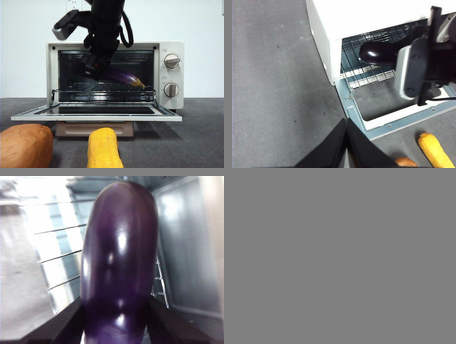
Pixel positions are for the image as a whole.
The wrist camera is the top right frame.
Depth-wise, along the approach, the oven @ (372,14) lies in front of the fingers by 20.9 cm.
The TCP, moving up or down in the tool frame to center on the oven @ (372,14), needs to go 8.8 cm up.
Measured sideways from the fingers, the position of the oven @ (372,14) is 4.5 cm right.
